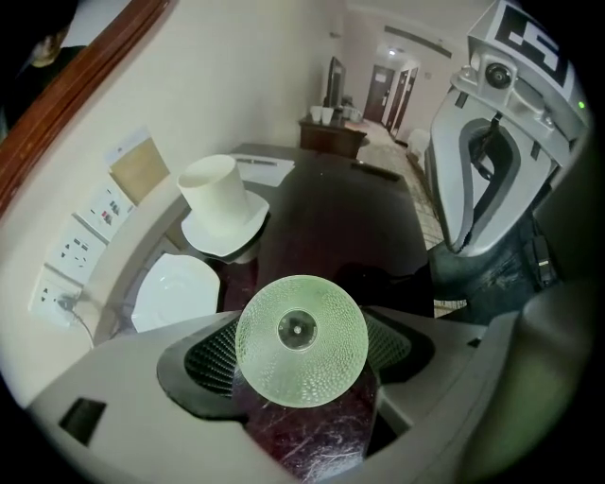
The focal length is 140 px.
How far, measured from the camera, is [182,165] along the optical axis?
26.7 cm

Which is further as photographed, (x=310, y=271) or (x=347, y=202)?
(x=347, y=202)

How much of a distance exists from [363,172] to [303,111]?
982 millimetres

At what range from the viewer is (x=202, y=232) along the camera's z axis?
0.691 ft

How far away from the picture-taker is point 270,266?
0.197 metres

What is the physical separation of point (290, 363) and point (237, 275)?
0.132 m

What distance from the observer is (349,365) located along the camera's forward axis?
0.081 m

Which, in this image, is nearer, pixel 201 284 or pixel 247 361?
pixel 247 361

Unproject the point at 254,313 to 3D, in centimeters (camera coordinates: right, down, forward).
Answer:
(-3.2, 5.3, 9.4)

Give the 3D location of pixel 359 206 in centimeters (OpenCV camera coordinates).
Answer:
(12.4, -6.8, 27.5)

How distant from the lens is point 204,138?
0.965 feet

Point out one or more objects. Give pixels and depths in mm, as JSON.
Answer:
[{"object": "cup", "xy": [301, 339], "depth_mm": 100}]

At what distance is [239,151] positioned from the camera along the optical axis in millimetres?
392

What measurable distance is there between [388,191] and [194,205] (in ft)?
1.304

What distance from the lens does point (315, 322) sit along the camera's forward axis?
0.336 feet

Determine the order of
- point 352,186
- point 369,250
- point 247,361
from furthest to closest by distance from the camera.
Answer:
point 352,186 > point 369,250 > point 247,361

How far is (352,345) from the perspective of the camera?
0.088 meters

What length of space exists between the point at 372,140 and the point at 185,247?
148.08 inches
